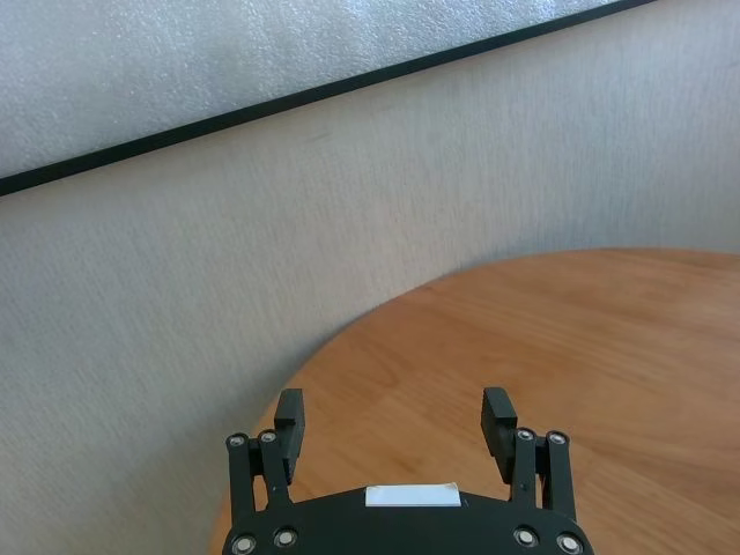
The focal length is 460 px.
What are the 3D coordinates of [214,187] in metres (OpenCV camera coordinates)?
(-0.135, -0.085, 0.408)

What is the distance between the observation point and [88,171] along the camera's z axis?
358mm

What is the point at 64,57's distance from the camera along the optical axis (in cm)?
31.3

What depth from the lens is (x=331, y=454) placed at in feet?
1.19

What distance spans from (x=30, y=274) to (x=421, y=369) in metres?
0.34

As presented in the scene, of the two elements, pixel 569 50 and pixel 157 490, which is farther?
pixel 569 50

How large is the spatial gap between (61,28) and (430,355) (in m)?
0.39

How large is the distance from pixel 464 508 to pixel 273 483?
0.05m

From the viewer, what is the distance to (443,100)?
0.48m

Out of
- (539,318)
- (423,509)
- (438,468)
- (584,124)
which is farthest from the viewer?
(584,124)

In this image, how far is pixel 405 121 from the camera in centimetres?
47.0

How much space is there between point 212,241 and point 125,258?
7.5 centimetres

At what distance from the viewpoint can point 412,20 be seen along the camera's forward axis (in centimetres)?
41.2

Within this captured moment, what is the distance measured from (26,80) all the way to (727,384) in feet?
1.79

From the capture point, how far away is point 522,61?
506mm

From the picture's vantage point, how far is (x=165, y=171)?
0.39m

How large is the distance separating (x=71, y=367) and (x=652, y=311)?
538 mm

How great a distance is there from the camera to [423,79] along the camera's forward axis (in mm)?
461

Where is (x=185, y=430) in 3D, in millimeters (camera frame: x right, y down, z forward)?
(-191, 159, 482)

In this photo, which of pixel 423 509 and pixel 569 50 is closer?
pixel 423 509

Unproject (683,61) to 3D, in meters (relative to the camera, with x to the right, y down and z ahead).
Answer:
(0.443, -0.306, 0.623)

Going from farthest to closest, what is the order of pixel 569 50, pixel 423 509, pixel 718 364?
pixel 569 50 > pixel 718 364 > pixel 423 509
